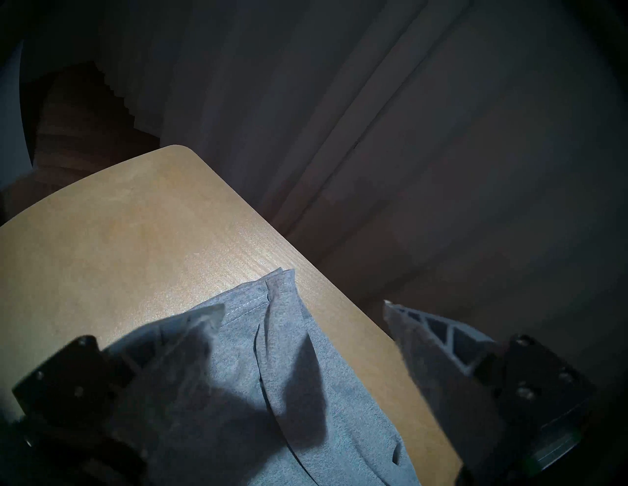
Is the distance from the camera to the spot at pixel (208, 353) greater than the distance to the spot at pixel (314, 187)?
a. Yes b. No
b.
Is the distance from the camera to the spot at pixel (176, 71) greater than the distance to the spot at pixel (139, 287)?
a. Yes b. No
a.
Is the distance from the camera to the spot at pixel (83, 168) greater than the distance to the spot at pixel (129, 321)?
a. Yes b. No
a.
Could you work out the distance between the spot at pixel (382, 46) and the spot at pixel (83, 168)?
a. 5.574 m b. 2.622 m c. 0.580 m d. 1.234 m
d.
